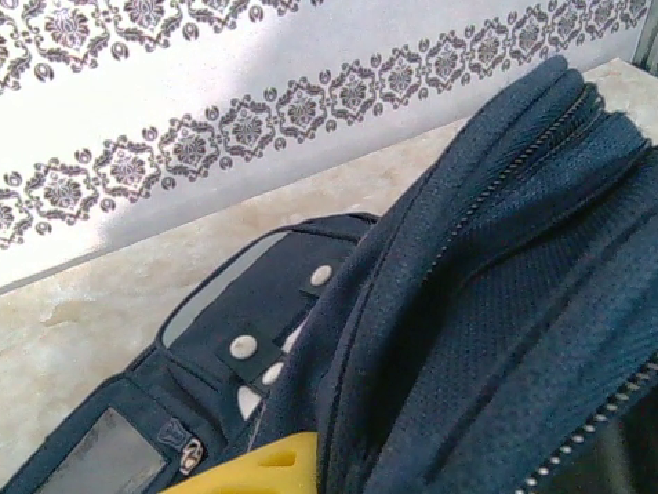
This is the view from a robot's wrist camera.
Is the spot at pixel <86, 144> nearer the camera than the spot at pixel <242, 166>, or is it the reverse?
The spot at pixel <86, 144>
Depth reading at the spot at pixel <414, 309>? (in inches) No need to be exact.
~3 inches
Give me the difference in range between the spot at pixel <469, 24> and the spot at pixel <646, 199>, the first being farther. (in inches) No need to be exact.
~21 inches
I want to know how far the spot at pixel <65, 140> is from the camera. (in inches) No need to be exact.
~18 inches
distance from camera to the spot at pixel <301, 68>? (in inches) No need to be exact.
~21 inches
